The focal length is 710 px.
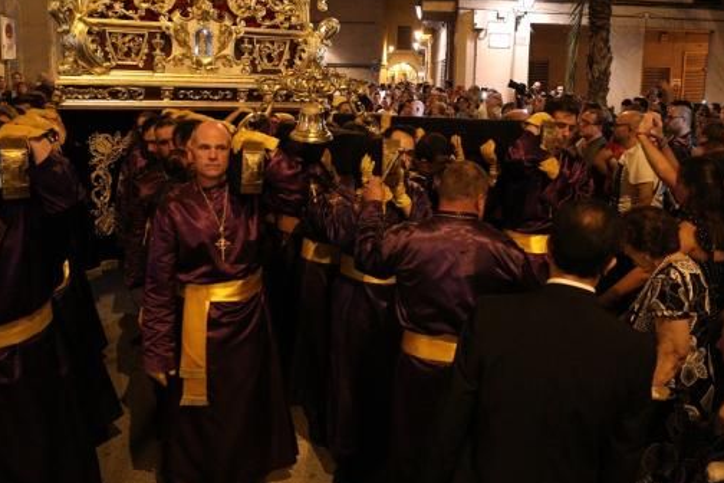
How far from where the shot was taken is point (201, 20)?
17.4ft

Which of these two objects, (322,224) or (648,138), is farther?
(648,138)

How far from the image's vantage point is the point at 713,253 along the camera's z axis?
3974 millimetres

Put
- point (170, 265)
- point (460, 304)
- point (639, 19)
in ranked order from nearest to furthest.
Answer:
point (460, 304) → point (170, 265) → point (639, 19)

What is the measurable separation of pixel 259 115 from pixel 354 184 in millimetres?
747

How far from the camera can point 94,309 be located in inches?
199

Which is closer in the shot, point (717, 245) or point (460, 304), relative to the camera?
point (460, 304)

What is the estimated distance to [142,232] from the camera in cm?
525

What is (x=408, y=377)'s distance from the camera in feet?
10.5

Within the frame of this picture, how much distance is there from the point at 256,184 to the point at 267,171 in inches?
7.7

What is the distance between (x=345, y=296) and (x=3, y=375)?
173 centimetres

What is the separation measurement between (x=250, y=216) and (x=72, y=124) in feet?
8.45

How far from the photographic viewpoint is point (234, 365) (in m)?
3.68

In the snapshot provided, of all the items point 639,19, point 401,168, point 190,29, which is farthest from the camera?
point 639,19

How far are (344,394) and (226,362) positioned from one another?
76 centimetres

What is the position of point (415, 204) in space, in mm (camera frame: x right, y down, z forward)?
(327, -227, 4244)

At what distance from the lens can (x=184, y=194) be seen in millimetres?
3609

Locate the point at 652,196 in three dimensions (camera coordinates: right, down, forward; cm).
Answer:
(222, -35, 532)

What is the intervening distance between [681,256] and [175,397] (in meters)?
2.54

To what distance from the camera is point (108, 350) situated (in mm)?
6033

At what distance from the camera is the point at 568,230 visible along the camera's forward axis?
6.97ft

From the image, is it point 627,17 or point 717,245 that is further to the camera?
point 627,17

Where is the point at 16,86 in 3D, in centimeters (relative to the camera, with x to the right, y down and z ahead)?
(-607, -275, 1259)
